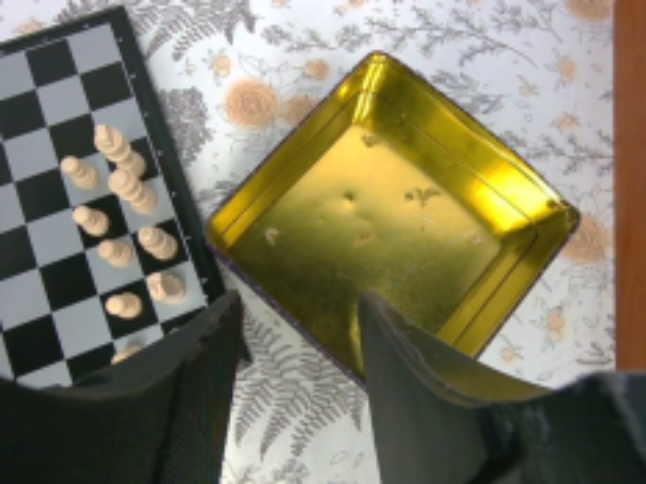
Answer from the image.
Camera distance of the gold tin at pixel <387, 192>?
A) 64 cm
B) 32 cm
B) 32 cm
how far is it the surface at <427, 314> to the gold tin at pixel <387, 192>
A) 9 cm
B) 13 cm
A) 9 cm
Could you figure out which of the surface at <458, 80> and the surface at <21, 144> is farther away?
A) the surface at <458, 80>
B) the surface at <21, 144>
A) the surface at <458, 80>
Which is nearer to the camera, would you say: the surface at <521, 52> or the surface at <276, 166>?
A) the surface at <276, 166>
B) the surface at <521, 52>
A) the surface at <276, 166>
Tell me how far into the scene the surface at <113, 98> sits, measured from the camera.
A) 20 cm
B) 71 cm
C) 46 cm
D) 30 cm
D) 30 cm
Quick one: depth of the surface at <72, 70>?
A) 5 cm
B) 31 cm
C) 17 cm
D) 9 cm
B) 31 cm
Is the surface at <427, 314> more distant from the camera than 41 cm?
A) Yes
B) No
B) No
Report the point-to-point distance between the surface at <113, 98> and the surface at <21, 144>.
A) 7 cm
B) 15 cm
A) 7 cm
